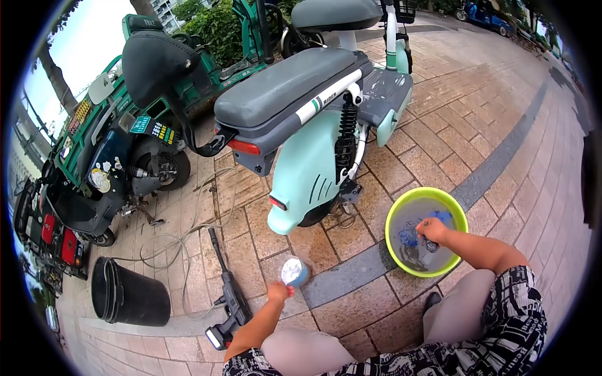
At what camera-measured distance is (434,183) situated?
747mm

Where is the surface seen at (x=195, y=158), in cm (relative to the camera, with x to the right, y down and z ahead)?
(-85.1, -17.2, 135.5)

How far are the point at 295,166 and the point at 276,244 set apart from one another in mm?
459

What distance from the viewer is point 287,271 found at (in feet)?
2.152

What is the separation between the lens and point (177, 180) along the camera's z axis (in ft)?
3.719

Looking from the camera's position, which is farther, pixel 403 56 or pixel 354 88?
pixel 403 56

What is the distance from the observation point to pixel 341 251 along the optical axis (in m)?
0.708

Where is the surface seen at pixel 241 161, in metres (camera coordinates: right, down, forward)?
(-0.123, -0.038, 0.375)

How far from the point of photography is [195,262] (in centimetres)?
84.4

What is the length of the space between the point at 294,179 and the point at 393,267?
0.511 m

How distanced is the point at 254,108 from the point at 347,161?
1.084 feet

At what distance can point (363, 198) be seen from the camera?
0.799m

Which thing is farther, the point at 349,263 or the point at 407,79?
the point at 407,79

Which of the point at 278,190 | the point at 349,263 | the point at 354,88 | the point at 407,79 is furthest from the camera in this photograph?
the point at 407,79

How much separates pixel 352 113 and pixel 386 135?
0.259 m

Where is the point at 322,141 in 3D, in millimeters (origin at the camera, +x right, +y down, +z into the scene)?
(48, -97, 472)

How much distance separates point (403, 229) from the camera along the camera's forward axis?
0.623 meters

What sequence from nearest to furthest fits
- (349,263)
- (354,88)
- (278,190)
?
(354,88), (278,190), (349,263)

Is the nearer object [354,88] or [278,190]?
[354,88]

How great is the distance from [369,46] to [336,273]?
90.17 inches

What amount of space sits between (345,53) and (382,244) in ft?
2.183

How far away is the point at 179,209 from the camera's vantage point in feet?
3.563

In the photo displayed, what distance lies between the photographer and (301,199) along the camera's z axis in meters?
0.495
